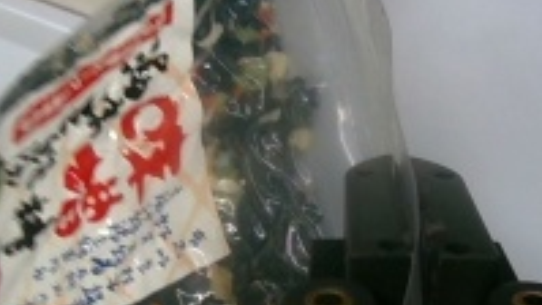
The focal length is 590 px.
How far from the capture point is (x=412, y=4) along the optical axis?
32.1cm

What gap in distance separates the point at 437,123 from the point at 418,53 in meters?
0.046

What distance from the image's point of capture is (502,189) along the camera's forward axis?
9.77 inches

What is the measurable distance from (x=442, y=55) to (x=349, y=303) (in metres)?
0.248

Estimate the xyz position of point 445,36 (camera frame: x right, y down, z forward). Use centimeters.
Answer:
(9.1, -6.0, 30.3)

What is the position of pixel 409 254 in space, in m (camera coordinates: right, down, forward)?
(0.019, 0.014, 0.079)

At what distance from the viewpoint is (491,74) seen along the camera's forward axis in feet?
0.932

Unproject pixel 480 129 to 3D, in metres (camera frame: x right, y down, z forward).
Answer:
(0.098, -0.011, 0.268)

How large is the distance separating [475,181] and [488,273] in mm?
187

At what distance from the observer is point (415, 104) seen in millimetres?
282

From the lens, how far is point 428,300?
0.257 ft

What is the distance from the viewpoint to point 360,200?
0.092 meters

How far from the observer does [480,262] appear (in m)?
0.075

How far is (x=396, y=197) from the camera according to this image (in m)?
0.092

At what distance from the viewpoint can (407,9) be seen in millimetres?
319
